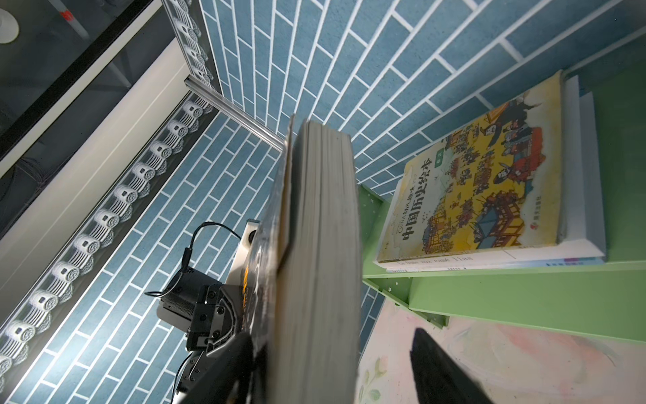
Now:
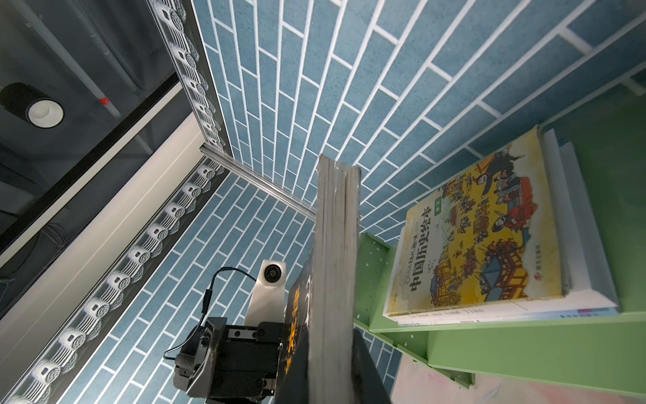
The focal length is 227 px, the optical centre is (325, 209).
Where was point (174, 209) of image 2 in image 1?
[159, 148]
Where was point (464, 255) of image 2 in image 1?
[461, 206]
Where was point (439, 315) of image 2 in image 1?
[428, 262]
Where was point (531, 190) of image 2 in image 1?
[542, 141]
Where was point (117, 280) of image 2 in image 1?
[105, 218]
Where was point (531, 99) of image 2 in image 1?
[560, 40]
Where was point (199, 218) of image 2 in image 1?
[187, 160]
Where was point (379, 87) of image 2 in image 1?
[392, 13]
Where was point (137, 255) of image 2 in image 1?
[124, 194]
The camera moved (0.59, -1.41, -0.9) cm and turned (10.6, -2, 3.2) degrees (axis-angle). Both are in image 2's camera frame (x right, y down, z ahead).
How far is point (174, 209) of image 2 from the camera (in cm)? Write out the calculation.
Match in image 1: (159, 148)
Lens distortion: small
With the camera's turn undone = (159, 148) rotated by (-10.6, 2, -3.2) degrees = (173, 201)
Parallax in y = 201 - 209 = -8 px, too small to triangulate
Estimated depth ~ 74.6 cm
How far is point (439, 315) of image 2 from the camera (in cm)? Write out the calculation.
Match in image 1: (428, 262)
Lens distortion: small, but non-square pixels can throw off triangulation
Estimated depth ~ 29.0 cm
